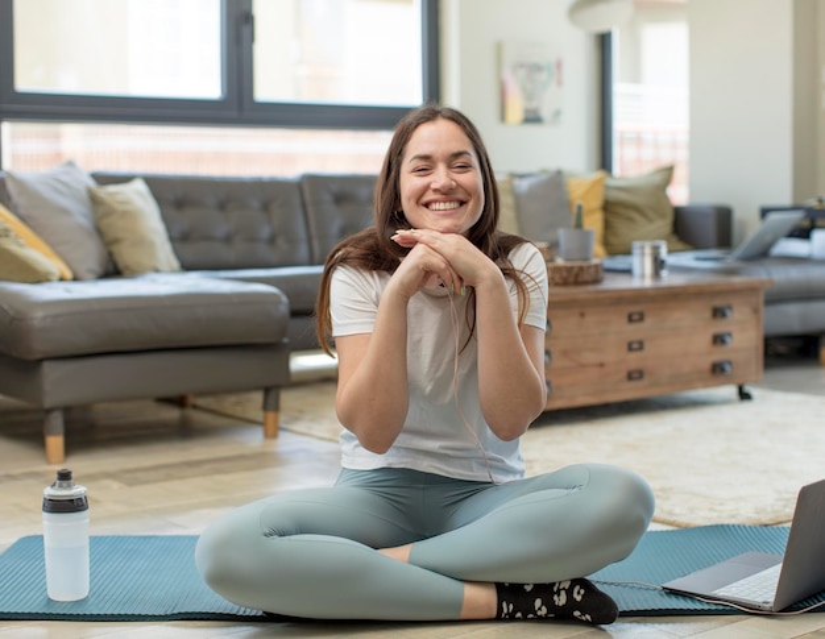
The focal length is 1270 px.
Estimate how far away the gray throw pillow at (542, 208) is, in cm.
609.8
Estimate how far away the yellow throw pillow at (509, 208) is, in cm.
600.0
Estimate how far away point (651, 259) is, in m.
4.727
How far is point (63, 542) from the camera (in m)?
2.213
